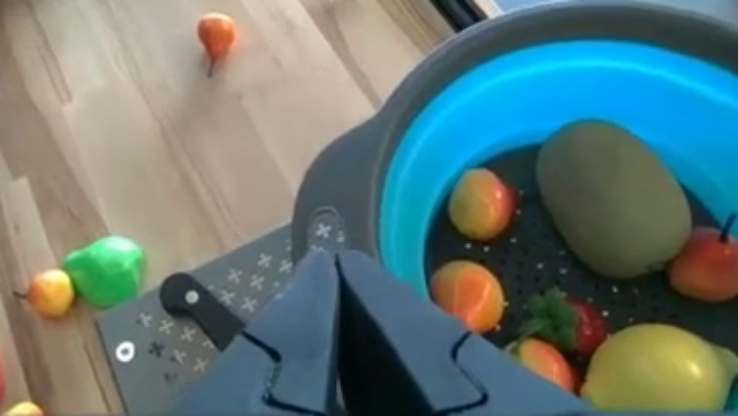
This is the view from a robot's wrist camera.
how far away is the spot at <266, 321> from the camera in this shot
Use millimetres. 77
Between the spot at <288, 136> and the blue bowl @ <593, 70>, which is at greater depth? spot at <288, 136>
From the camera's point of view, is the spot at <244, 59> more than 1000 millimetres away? No
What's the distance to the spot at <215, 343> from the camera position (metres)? 0.295
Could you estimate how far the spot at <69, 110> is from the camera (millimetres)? 508
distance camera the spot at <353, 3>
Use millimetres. 557
